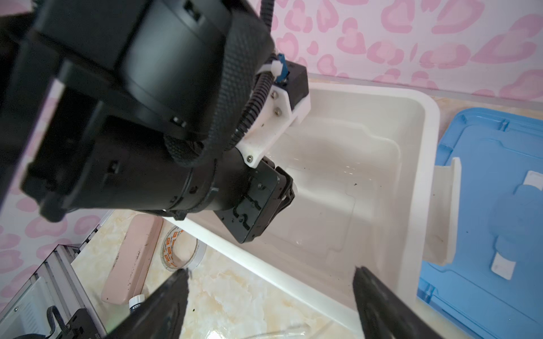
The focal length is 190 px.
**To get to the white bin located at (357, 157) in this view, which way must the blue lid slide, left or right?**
left

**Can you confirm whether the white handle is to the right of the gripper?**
yep

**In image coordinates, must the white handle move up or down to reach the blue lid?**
down

